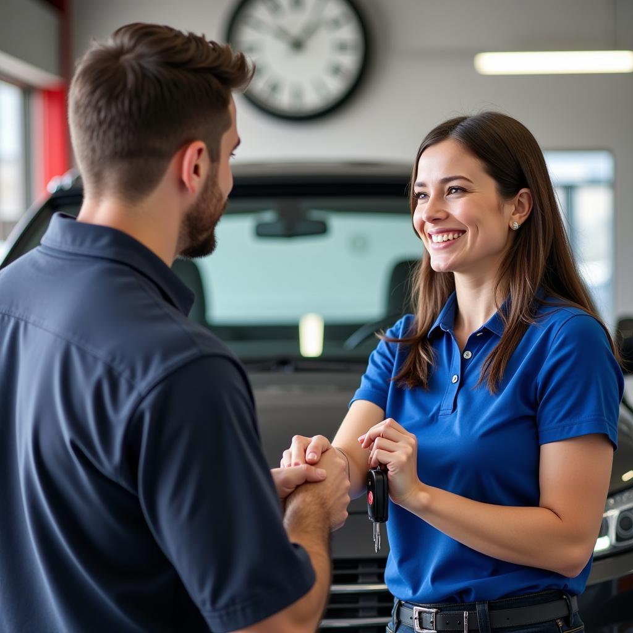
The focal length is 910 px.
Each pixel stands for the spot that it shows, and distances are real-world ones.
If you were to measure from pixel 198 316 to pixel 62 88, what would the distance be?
5.00 m

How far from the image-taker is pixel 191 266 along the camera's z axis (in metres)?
2.98

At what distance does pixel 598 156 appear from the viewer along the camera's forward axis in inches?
286

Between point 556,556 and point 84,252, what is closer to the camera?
point 84,252

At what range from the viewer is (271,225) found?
291 centimetres

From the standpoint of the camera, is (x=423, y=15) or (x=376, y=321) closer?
(x=376, y=321)

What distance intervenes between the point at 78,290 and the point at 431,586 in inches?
31.1

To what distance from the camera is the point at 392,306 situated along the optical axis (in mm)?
2941

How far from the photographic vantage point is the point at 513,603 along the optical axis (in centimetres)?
144

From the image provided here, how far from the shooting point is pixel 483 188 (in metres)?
1.59

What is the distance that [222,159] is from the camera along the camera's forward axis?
3.80ft

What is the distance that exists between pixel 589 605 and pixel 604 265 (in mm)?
5847

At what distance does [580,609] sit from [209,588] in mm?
1152

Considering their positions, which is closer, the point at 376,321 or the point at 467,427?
the point at 467,427

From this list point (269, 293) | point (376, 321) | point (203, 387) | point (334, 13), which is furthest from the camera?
point (334, 13)

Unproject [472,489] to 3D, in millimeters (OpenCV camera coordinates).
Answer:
(252, 280, 1475)

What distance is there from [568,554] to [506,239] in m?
0.55

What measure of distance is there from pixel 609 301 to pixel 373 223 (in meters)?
4.93

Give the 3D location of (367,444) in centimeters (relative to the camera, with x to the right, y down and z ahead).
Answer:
(9, 21, 153)

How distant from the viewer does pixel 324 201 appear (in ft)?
9.18

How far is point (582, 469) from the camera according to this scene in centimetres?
142

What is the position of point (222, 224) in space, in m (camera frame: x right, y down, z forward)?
(-0.31, -0.30, 3.03)

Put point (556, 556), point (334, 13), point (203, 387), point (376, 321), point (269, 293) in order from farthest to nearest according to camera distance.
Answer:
1. point (334, 13)
2. point (269, 293)
3. point (376, 321)
4. point (556, 556)
5. point (203, 387)
